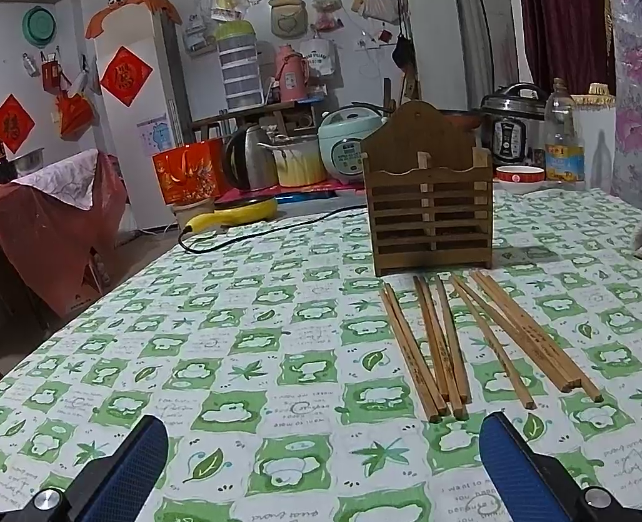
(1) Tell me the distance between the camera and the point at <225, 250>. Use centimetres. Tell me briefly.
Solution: Roughly 63.5 cm.
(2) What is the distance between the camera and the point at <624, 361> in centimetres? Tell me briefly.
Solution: Looks like 21.8 cm.
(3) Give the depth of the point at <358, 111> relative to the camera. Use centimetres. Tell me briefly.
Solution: It's roughly 109.8 cm from the lens.
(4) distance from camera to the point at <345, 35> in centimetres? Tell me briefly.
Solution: Looks like 228.8 cm.
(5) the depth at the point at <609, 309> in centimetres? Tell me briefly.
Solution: About 28.6 cm from the camera.
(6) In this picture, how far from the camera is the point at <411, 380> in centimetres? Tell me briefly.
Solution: About 24.8 cm from the camera.
